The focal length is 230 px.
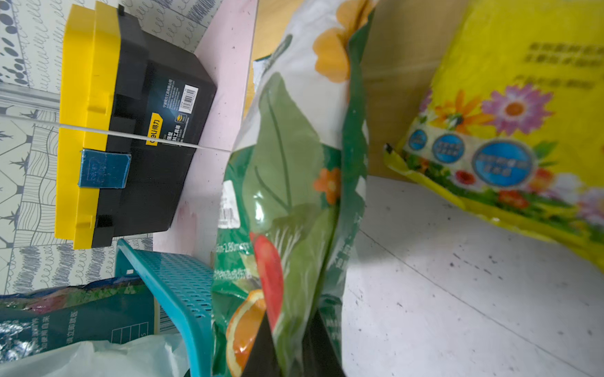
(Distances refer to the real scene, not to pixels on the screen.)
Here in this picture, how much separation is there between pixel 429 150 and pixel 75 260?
761 mm

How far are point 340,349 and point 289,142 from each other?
0.078 meters

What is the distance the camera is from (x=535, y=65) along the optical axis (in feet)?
0.236

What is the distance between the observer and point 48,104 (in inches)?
21.57

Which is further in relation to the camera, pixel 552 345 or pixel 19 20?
pixel 19 20

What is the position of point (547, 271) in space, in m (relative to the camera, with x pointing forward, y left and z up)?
(0.111, -0.108, -0.034)

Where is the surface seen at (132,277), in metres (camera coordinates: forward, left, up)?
(0.305, 0.231, -0.112)

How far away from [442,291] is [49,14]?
27.60 inches

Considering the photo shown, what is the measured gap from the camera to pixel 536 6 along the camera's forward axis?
0.072 meters

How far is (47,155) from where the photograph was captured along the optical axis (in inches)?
21.00

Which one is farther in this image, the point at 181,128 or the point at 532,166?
the point at 181,128

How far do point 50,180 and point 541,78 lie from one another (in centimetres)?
82.8

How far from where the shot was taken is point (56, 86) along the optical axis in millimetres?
541

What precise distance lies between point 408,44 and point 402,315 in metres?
0.149

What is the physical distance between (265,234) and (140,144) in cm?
37.1

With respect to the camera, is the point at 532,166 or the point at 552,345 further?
the point at 552,345

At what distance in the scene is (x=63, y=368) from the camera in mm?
191

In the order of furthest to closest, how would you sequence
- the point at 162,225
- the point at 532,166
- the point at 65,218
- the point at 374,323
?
the point at 162,225
the point at 65,218
the point at 374,323
the point at 532,166

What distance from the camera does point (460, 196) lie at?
0.088 metres

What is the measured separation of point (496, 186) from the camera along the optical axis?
79mm

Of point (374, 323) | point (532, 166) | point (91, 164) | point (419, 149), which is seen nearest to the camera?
point (532, 166)

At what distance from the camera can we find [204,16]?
441mm

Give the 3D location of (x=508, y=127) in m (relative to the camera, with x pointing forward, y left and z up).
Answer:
(0.075, -0.064, 0.018)
